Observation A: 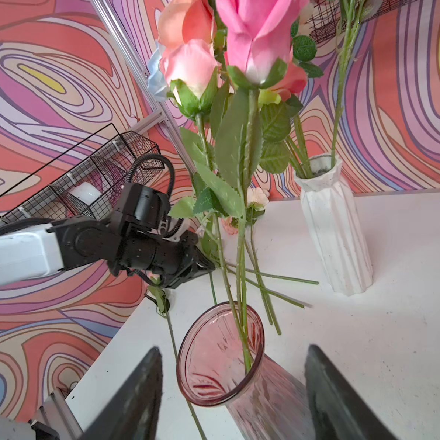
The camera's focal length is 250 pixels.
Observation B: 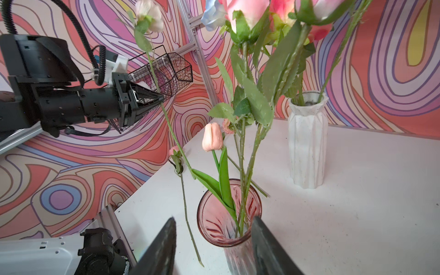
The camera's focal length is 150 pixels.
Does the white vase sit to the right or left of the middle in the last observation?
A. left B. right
B.
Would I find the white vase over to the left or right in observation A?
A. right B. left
A.
